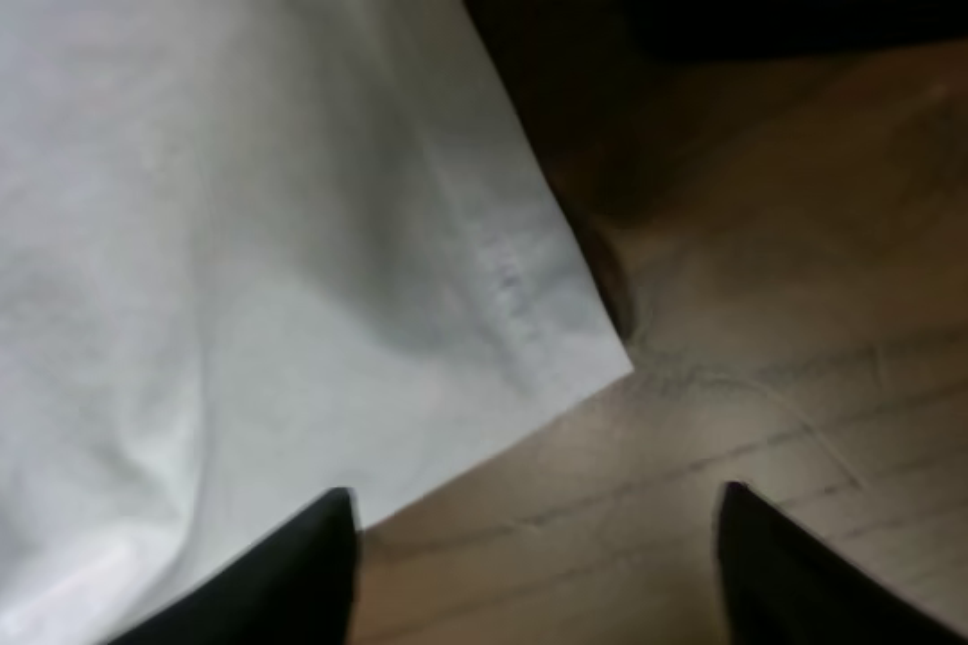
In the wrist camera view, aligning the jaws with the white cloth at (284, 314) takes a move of 5.8 cm left and 1.6 cm up.
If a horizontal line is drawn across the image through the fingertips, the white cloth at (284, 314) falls above it.
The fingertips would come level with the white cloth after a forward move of 5.1 cm.
